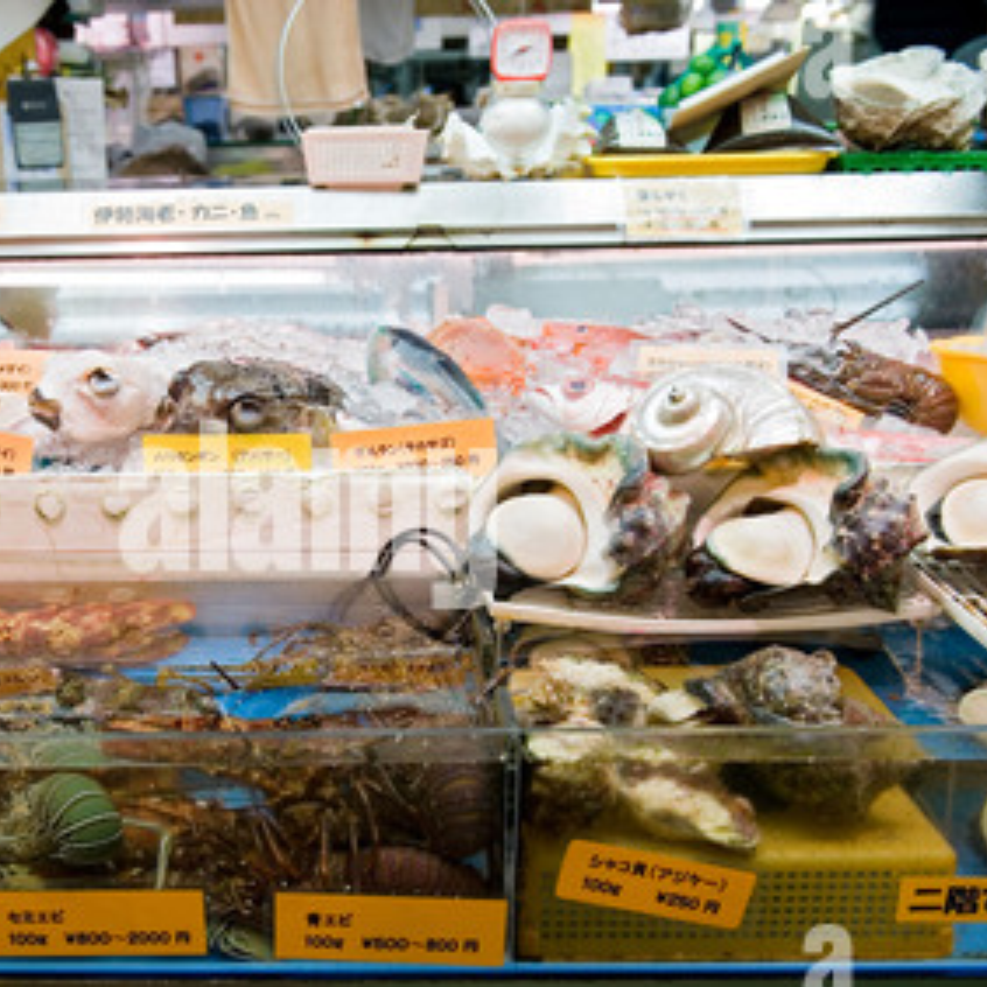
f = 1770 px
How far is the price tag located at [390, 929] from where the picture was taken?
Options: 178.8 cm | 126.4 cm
126.4 cm
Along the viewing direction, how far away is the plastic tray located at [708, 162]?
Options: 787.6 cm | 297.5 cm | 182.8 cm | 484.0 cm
182.8 cm
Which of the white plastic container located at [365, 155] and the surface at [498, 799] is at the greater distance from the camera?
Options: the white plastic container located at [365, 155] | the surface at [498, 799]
the white plastic container located at [365, 155]
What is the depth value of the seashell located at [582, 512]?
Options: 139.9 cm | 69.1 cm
139.9 cm
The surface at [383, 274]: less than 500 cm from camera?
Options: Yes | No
Yes
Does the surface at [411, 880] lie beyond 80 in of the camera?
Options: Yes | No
No
